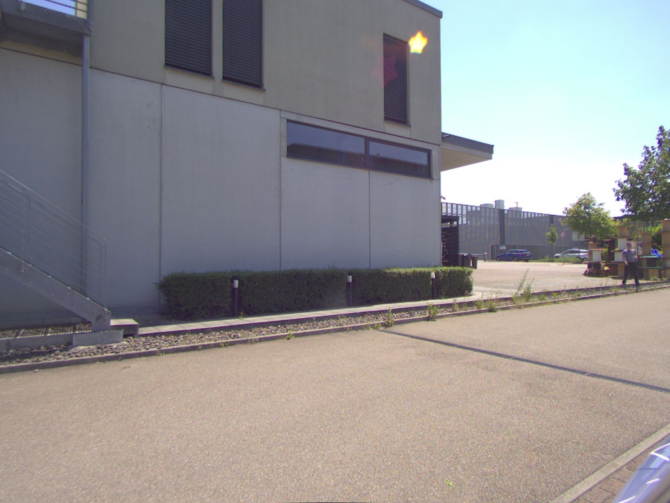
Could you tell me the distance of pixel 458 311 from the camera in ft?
32.9

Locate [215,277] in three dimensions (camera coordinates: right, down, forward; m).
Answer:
(-2.39, 0.50, 8.29)

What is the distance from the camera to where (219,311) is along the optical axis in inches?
337

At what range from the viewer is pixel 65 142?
7.93 metres

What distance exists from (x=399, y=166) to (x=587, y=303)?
7263 mm

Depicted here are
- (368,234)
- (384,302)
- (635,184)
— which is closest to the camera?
(384,302)

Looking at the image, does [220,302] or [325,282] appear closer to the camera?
[220,302]

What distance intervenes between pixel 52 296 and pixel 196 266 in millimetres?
3541

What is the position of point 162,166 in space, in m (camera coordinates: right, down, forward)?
(-3.73, -1.78, 8.94)

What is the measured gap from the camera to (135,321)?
7.59 m

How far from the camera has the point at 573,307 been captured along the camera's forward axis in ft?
35.8

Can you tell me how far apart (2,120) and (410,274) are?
9368mm

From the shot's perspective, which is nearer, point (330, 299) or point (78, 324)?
point (78, 324)

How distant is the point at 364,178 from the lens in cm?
1204

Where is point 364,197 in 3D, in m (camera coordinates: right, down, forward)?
(0.86, -1.49, 11.98)

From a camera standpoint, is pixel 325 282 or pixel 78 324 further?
pixel 325 282

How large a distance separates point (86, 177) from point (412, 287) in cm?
794

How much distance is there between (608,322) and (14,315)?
37.3 feet

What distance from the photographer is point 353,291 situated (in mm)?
10395

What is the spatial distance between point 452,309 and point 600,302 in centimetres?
504

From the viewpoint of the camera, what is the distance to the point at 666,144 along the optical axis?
3127cm

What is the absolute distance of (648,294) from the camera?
14.0 m

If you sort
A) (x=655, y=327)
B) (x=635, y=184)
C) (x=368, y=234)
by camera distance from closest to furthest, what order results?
1. (x=655, y=327)
2. (x=368, y=234)
3. (x=635, y=184)
